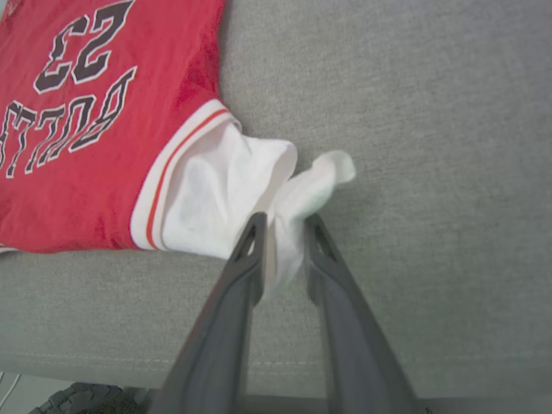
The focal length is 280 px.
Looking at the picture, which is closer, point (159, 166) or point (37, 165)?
point (159, 166)

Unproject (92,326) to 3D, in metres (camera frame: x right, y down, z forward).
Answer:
(-0.122, 0.079, 0.185)

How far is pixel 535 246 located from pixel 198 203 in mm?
153

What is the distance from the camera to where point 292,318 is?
14.3 cm

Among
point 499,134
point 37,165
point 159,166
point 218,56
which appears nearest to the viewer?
point 499,134

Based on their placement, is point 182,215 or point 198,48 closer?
point 182,215

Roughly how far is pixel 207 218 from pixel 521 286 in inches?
5.55

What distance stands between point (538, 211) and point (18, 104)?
0.37 m

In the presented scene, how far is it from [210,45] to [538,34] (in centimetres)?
17.6

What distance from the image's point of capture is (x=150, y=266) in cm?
17.6

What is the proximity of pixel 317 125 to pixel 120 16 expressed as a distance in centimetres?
18.6

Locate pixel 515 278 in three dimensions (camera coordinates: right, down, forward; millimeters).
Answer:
(100, 30, 112)

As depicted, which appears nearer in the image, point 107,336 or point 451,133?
point 451,133

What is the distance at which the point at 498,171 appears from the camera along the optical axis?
0.12 m

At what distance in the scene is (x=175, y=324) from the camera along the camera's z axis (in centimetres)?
16.4

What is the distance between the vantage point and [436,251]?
12.3cm

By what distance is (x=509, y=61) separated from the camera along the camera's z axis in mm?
126

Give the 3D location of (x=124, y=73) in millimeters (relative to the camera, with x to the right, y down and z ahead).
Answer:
(-106, -93, 192)

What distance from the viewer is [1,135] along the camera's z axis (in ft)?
0.78

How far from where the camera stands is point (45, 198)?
0.626 feet

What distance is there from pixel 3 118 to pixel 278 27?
0.856 feet

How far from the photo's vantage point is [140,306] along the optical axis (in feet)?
0.57

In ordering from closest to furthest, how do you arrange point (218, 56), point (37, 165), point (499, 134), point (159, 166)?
point (499, 134) → point (159, 166) → point (218, 56) → point (37, 165)
